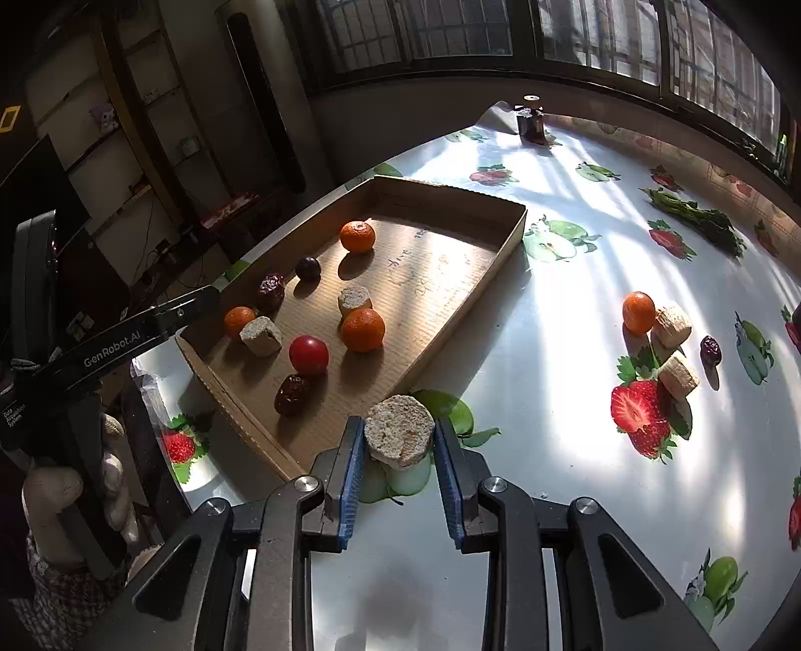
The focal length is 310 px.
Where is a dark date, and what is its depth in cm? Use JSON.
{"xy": [293, 394], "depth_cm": 20.3}
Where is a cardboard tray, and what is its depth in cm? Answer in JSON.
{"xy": [443, 240], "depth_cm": 29.6}
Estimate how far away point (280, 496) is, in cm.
7.0
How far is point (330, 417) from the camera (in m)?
0.205
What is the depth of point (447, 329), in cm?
20.2
